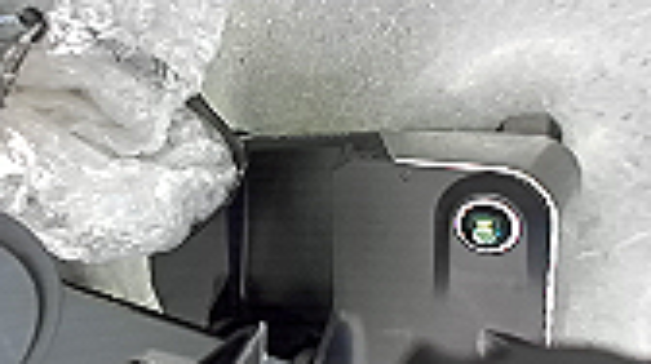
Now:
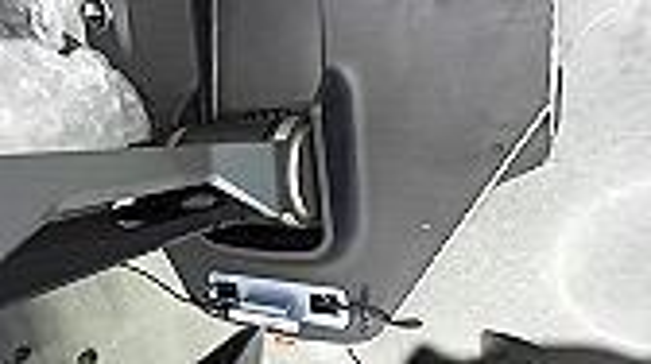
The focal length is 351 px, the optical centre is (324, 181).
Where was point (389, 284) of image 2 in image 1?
out of view
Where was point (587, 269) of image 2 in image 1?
out of view
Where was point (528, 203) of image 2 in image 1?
out of view
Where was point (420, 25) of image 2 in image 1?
[418, 307]
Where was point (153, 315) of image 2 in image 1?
out of view
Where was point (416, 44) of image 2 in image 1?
[414, 323]
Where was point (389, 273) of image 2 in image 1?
out of view
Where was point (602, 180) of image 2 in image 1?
out of view
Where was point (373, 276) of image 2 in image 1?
out of view
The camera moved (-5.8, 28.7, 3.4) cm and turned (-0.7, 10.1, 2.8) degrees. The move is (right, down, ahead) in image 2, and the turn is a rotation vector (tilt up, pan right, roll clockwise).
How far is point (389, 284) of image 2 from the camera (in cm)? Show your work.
In image 1: out of view, so can't triangulate
Depth ≈ 40.3 cm
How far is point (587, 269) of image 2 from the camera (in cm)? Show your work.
In image 1: out of view, so can't triangulate
Depth ≈ 58.7 cm
